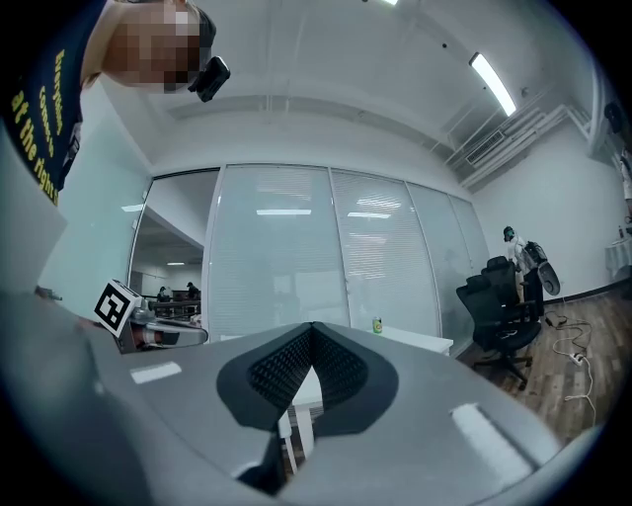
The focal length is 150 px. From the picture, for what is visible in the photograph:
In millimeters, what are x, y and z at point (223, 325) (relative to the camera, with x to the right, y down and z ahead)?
(-664, 563, 935)

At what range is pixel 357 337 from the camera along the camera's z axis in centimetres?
8.0

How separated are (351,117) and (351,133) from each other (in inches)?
19.40

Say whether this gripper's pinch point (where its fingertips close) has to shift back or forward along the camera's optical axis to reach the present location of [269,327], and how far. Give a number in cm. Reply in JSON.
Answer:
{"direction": "forward", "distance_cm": 89.3}

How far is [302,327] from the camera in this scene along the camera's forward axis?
0.099m

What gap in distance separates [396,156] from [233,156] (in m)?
2.211

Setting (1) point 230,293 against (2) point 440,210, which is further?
(2) point 440,210

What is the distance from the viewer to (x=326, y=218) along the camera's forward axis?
132.4 cm

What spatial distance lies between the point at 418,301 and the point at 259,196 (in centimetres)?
188.3

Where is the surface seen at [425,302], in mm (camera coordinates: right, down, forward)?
(1199, 567, 1314)

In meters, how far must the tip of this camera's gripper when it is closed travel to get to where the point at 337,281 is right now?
1.123

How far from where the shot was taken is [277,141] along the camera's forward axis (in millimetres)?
1479

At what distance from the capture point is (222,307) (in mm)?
969

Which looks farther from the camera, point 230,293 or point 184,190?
point 184,190

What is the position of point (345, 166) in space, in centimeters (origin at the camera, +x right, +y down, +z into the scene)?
(36.7, -95.5, 154.4)

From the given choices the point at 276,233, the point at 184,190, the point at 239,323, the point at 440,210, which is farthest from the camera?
the point at 440,210

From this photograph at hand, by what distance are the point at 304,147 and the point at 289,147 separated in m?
0.173

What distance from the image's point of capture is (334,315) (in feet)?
3.649

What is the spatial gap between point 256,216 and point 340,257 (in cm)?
79.8

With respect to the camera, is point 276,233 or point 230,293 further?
point 276,233

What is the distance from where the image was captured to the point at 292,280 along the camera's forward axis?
1129 millimetres

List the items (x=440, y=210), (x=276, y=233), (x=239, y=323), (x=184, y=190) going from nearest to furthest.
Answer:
1. (x=239, y=323)
2. (x=276, y=233)
3. (x=184, y=190)
4. (x=440, y=210)

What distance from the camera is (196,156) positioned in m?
1.235

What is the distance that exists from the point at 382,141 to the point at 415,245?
1696mm

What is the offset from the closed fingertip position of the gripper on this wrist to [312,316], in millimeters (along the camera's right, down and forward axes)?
(3, 461, 975)

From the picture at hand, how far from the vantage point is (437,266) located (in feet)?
4.868

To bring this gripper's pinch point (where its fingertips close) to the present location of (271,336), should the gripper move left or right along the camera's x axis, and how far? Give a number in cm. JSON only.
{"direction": "left", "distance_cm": 2.0}
